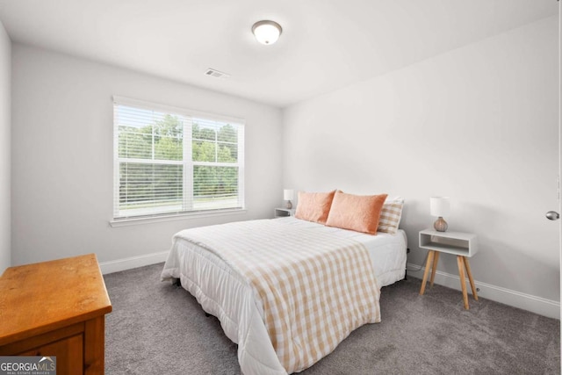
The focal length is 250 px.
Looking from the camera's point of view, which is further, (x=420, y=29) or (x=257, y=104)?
(x=257, y=104)

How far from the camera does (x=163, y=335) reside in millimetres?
1899

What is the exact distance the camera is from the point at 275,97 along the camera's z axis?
4254 millimetres

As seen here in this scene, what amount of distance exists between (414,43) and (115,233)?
4033mm

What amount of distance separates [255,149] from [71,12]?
282cm

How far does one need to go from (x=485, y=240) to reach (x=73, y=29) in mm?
4459

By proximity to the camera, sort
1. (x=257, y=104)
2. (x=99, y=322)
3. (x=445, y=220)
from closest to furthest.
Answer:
1. (x=99, y=322)
2. (x=445, y=220)
3. (x=257, y=104)

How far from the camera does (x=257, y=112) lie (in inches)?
177

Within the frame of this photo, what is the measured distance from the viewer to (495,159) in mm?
2455

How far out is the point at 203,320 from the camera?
6.82ft

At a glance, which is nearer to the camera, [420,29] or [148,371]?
[148,371]

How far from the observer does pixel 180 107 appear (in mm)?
3607

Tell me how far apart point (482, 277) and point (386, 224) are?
40.4 inches

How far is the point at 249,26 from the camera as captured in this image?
2.28 metres

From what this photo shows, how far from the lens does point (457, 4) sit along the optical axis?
2.00m

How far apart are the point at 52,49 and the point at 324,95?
343 centimetres

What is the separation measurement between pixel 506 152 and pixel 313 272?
7.26ft

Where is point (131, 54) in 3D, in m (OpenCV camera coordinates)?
(-1.66, -1.47, 2.79)

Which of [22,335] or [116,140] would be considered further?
[116,140]

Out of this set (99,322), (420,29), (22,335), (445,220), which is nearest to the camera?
(22,335)

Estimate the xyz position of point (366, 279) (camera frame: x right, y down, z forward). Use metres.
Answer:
(0.73, 0.78, 2.14)

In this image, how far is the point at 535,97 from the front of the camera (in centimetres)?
224

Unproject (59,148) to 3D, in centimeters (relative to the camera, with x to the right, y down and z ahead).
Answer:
(-245, -43, 278)
